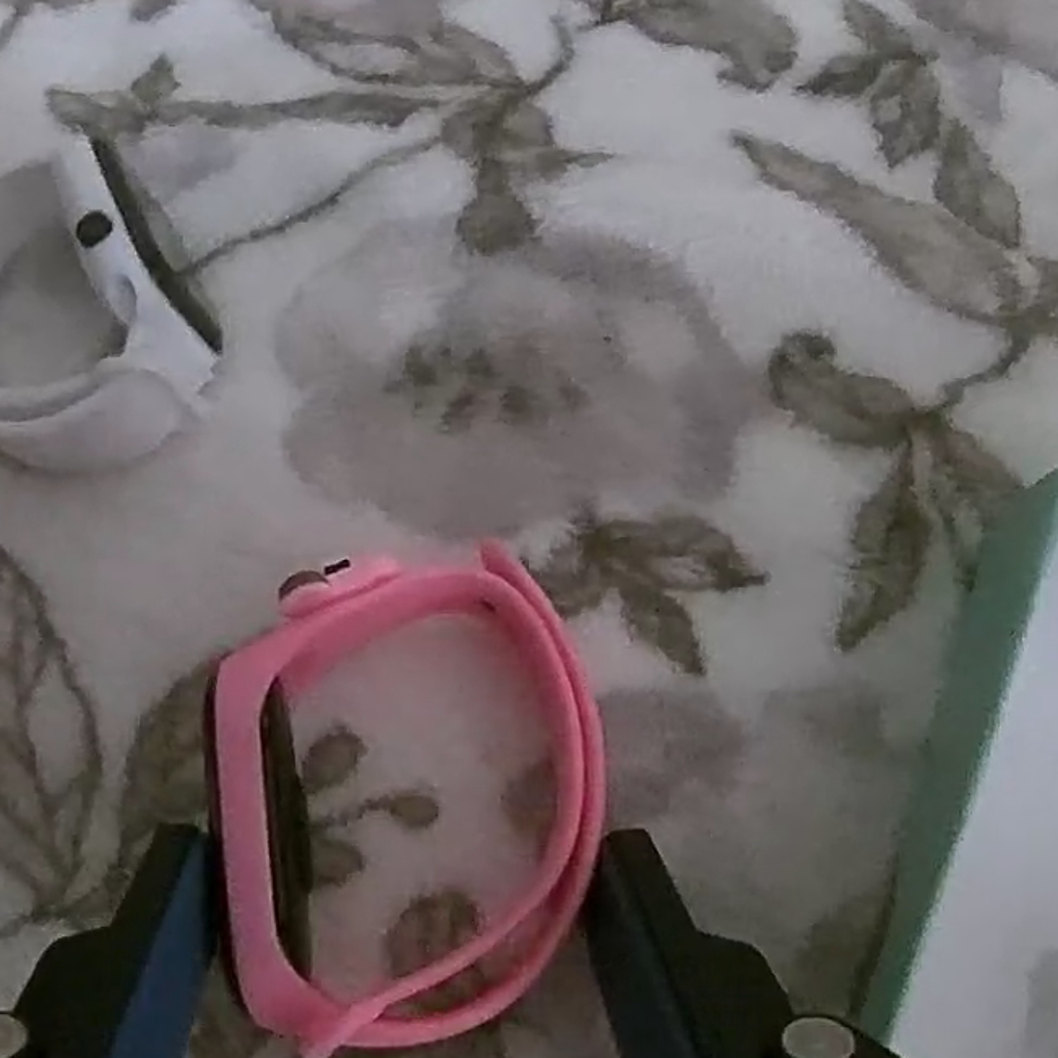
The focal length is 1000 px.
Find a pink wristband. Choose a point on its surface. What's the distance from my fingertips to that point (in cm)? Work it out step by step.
Where the fingertips would meet: at (397, 862), depth: about 12.9 cm
Pink wristband: at (359, 604), depth: about 13.0 cm
Ahead = object depth - fingertip depth = 13.0 - 12.9 = 0.1 cm
Right of the fingertips: about -0.5 cm
Down from the fingertips: about -3.4 cm
Distance = sqrt(ahead^2 + right^2 + down^2) = sqrt(0.1^2 + (-0.5)^2 + (-3.4)^2) = 3.4 cm
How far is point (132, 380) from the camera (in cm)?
13.6
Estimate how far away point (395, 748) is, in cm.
13.6
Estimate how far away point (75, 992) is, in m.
0.081
